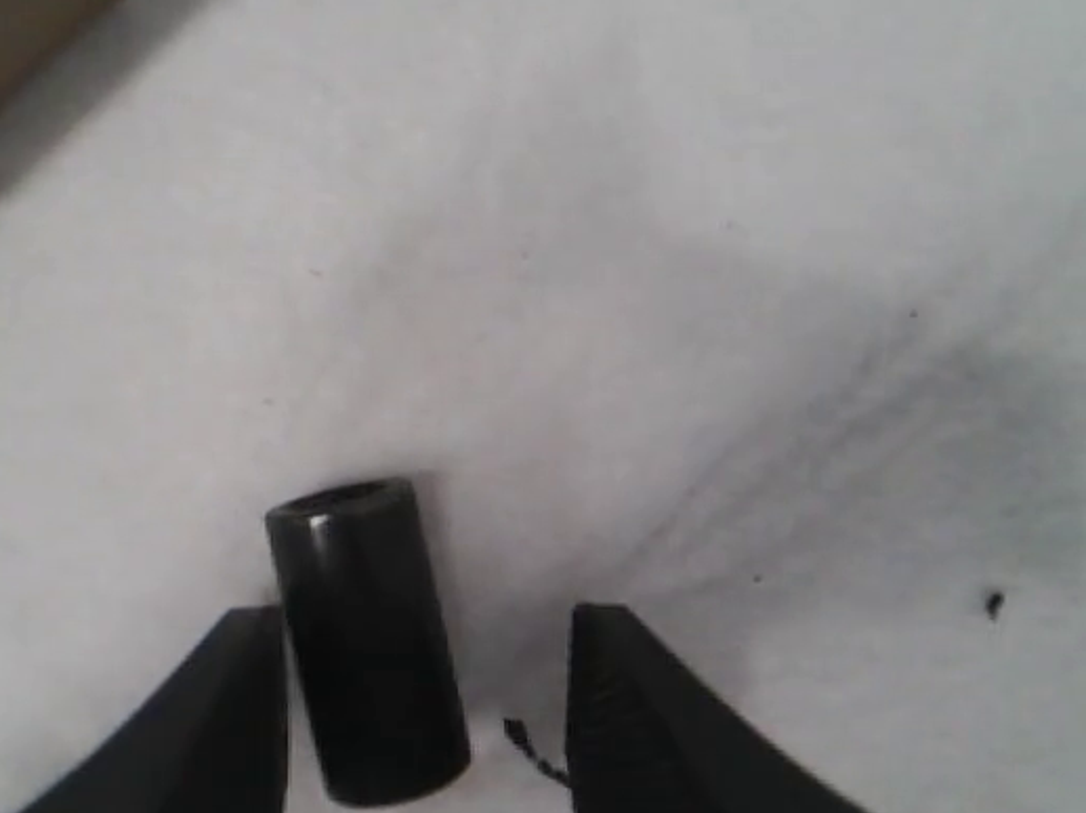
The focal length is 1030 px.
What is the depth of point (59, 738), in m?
0.136
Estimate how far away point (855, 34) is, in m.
0.123
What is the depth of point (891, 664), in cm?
13.1
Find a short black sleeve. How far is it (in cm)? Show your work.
Position in the image: (368, 643)
Edge pixels: (335, 489), (404, 801)
Apparent size = √((404 - 335)² + (801 - 489)²) = 320 px
Actual size ≈ 3.8 cm
Distance = focal length · actual size / apparent size = 1030 · 3.8 / 320 = 12.2 cm
